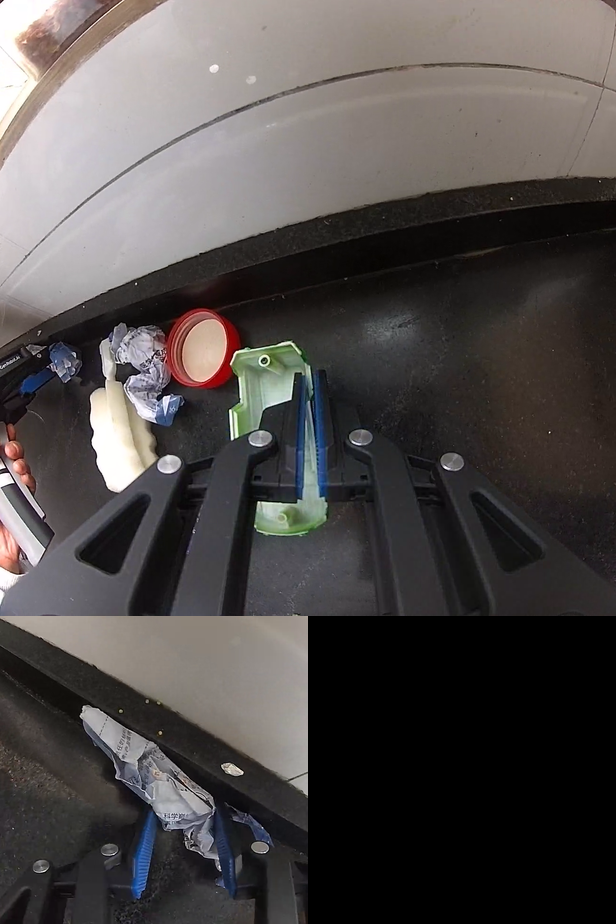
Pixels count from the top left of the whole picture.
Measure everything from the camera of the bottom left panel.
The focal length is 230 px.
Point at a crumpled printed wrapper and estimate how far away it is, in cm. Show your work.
Pixel: (151, 768)
Edges: (139, 797), (172, 761)
Size in pixels = √((172 - 139)² + (797 - 761)²) = 49 px
True size ≈ 2.5 cm
Depth = focal length · true size / size in pixels = 230 · 2.5 / 49 = 11.7 cm
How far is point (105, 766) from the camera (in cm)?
13.3
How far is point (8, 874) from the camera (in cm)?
9.2
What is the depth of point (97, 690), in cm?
12.3
